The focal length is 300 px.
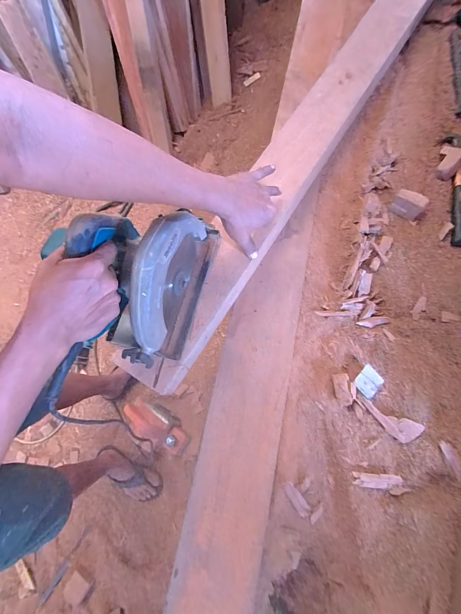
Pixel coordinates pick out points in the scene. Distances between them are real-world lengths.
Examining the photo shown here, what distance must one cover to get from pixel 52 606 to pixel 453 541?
137.2 cm

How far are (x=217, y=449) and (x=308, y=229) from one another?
449 millimetres

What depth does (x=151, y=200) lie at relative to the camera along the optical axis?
328 mm

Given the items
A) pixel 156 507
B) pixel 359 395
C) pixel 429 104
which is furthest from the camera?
pixel 156 507

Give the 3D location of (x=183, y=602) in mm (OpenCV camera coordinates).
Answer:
(-68, 425, 425)

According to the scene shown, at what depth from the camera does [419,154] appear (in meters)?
0.657

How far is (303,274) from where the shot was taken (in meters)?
0.570

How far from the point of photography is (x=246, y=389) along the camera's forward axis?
504 mm

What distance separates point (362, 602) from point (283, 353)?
0.409 meters

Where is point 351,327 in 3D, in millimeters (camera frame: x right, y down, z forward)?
(220, 37, 538)

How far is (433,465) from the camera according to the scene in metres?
0.463

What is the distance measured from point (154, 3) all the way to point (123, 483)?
6.790 ft

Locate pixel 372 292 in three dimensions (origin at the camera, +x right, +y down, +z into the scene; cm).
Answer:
(27.4, -2.9, 57.0)

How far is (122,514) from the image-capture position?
1.081m

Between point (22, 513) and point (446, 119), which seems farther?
point (446, 119)

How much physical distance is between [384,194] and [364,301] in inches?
10.33

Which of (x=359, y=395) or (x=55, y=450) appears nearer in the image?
(x=359, y=395)

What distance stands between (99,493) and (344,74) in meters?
1.500

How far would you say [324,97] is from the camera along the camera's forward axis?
2.100 feet

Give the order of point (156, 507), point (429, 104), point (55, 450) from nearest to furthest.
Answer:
point (429, 104)
point (156, 507)
point (55, 450)

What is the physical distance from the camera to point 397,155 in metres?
0.667

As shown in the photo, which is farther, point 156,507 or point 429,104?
point 156,507

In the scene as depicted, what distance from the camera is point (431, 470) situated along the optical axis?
0.465 meters
